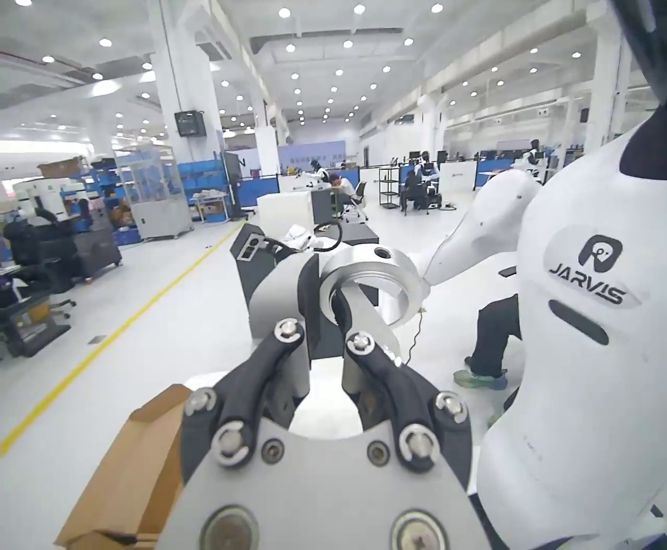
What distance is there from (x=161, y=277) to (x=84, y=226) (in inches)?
65.22

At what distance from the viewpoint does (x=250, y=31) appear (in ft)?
18.758

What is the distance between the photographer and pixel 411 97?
6994 mm

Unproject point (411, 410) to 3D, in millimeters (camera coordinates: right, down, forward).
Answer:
(24, 37, 69)

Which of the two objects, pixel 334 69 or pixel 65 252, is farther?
pixel 334 69

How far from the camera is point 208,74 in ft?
18.151

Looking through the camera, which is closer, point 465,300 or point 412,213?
point 465,300

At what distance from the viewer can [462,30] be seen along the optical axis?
538.8 centimetres

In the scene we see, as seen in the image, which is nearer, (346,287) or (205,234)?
(346,287)

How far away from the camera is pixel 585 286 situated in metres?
0.219

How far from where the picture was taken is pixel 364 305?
0.359 feet

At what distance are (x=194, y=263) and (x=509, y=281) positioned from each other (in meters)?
4.416

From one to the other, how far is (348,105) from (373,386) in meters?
8.919

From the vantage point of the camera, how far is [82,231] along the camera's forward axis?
372.7 centimetres

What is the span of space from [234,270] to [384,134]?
20.228 ft

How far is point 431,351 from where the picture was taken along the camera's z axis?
178.1 cm

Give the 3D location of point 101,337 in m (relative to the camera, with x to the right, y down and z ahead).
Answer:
(-2.148, 0.559, 2.284)
